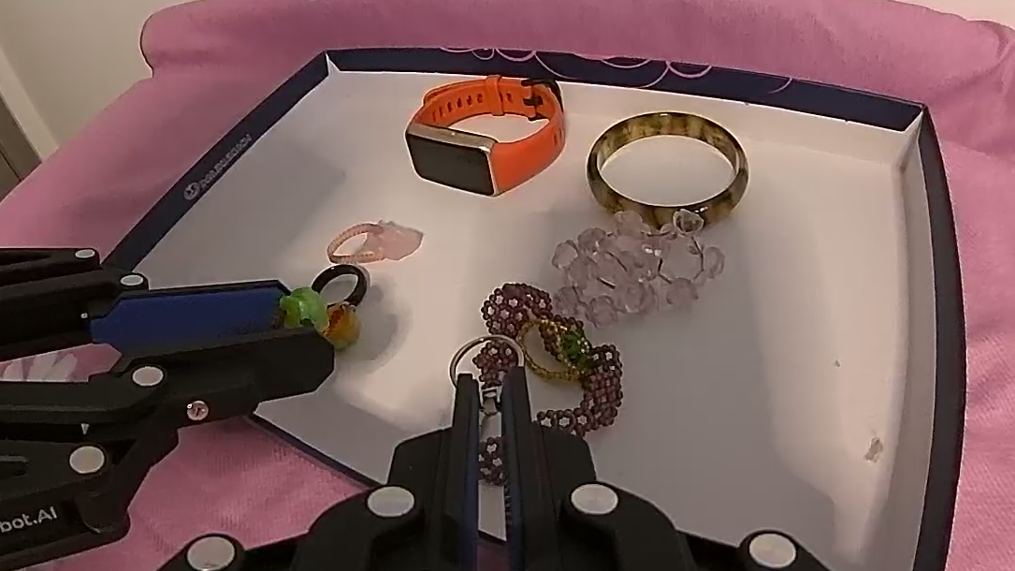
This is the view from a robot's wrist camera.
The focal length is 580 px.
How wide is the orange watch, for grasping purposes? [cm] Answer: Approximately 6.3 cm.
